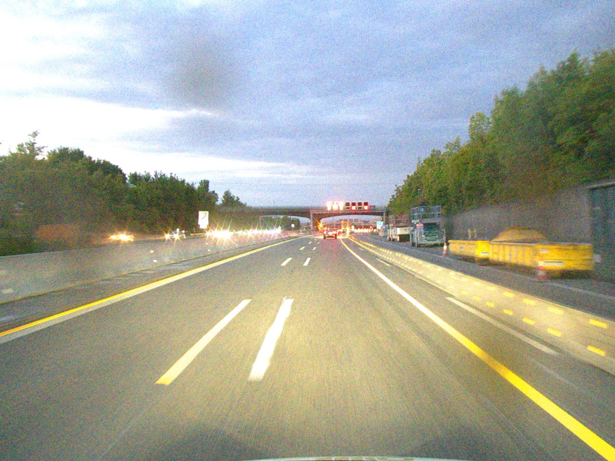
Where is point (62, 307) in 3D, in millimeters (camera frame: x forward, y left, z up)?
(11175, 4336, -1293)

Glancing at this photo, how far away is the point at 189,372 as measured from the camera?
6.55 metres

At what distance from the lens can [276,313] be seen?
36.1ft

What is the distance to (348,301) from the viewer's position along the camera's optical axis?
12827 millimetres

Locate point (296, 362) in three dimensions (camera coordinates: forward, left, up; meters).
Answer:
(7.06, 0.13, -1.43)

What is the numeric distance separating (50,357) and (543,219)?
1034 inches

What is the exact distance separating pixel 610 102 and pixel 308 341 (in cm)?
2759

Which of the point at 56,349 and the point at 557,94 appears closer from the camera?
the point at 56,349

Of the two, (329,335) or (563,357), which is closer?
(563,357)

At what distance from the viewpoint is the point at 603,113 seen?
2864 centimetres

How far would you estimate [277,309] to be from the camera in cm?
1148

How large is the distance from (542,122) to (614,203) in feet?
74.1

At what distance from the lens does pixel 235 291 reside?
48.3 feet

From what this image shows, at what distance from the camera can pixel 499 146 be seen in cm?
3972

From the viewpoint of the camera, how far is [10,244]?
19.6m

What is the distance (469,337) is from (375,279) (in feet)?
32.4

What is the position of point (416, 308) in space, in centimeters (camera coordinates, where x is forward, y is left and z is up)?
(1172, -208, -141)

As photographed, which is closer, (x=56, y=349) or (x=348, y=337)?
(x=56, y=349)

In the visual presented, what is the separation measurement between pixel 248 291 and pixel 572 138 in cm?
2365

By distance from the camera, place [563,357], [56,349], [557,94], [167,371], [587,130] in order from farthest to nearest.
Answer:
[557,94] → [587,130] → [56,349] → [563,357] → [167,371]

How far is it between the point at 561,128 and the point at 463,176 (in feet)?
84.9

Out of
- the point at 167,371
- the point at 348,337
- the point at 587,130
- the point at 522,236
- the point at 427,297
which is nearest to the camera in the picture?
the point at 167,371

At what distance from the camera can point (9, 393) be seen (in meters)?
5.72
